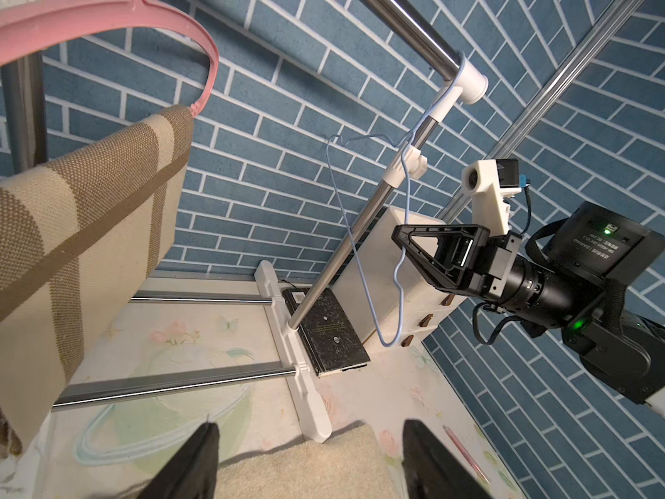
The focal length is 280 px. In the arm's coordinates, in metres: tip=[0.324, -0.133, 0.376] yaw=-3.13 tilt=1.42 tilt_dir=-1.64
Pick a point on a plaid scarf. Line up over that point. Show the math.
Plaid scarf: pixel (29, 267)
Where the gripper would land: below the image
Gap right in the image ≈ -0.156 m
Gap up in the image ≈ 0.097 m
Image right, in the arm's axes = (cos(yaw), sin(yaw)) = (cos(-3.13), sin(-3.13)) = (-1.000, -0.012)
Image up, in the arm's axes = (-sin(yaw), cos(yaw)) = (0.012, -1.000)
Move = gap right × image right + gap up × image up = -0.156 × (-1.000, -0.012) + 0.097 × (0.012, -1.000) = (0.157, -0.095) m
New position = tip + move = (0.324, -0.133) + (0.157, -0.095) = (0.481, -0.228) m
Length of the move = √(0.157² + (-0.095)²) = 0.184 m
Lined up before the move (within 0.02 m)? 0.184 ≥ 0.02, so no
